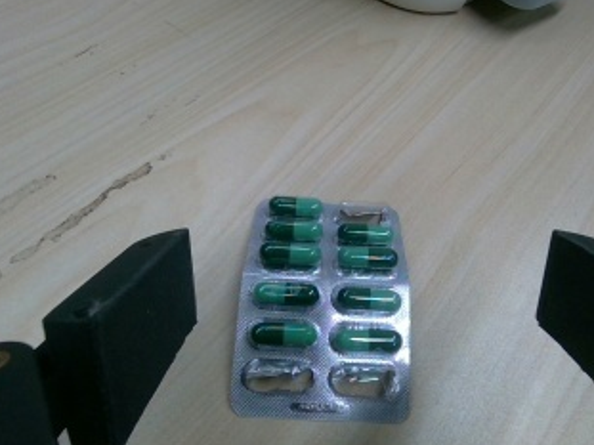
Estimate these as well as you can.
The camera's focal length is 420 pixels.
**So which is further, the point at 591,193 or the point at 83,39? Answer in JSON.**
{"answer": "point at 83,39"}

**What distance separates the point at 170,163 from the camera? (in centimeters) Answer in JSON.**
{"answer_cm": 18.1}

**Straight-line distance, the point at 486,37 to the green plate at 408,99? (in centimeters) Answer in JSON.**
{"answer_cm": null}

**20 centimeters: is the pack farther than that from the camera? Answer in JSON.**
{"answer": false}

